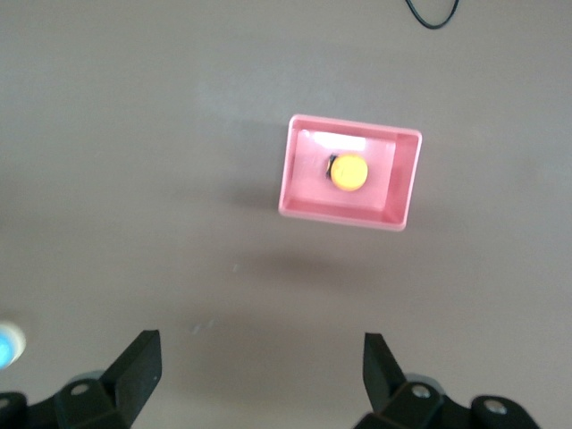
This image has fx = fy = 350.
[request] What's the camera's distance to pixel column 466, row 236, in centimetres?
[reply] 46.2
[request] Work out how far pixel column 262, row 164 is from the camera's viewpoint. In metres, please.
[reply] 0.453
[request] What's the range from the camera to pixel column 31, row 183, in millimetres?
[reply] 466
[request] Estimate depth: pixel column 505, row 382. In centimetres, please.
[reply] 49.9
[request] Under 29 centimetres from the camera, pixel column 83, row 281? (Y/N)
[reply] N
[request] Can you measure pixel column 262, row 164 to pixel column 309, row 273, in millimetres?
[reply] 162
